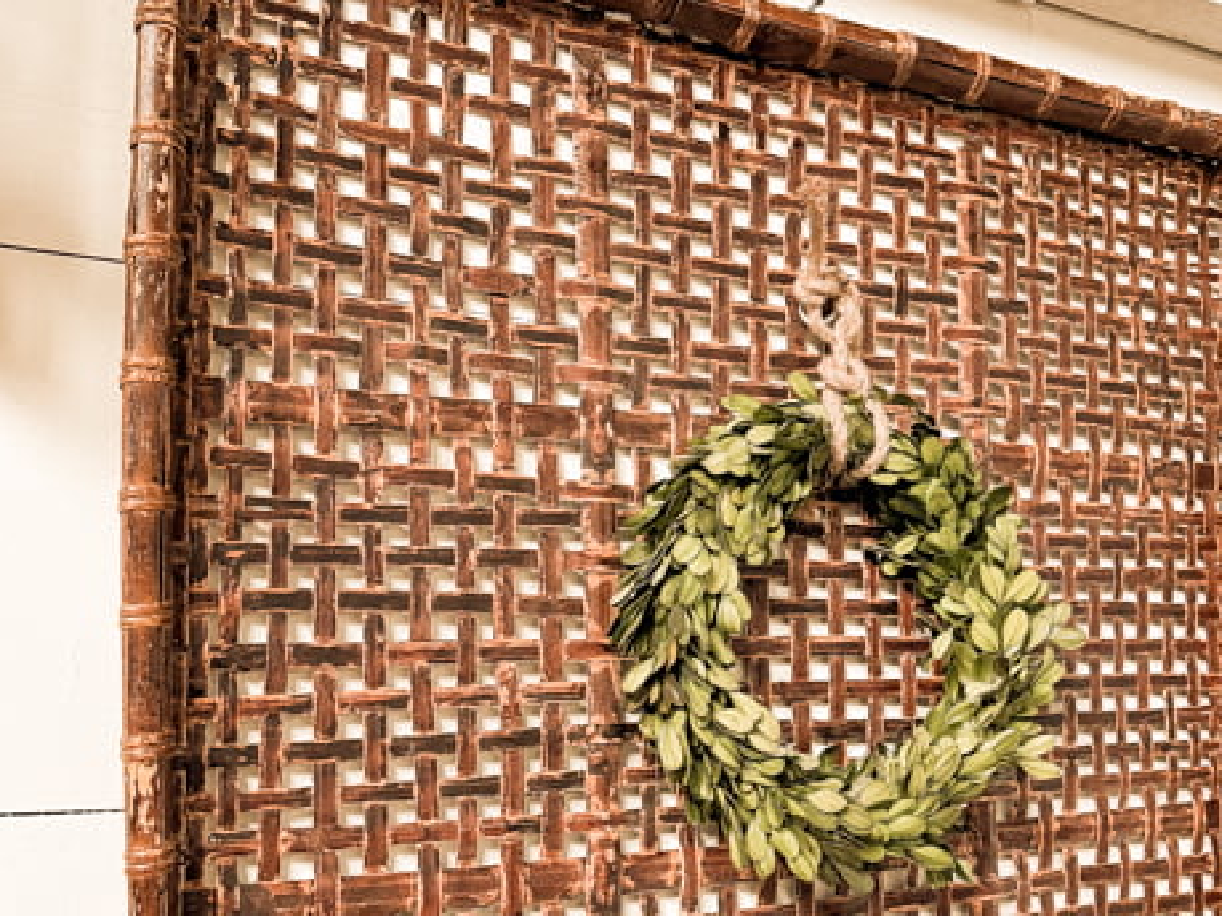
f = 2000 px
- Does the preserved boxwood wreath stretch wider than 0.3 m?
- No.
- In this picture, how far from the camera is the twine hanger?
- 0.839 m.
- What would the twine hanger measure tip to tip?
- 0.125 m.
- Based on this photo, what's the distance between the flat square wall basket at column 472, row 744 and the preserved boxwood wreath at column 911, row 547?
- 0.209 m.
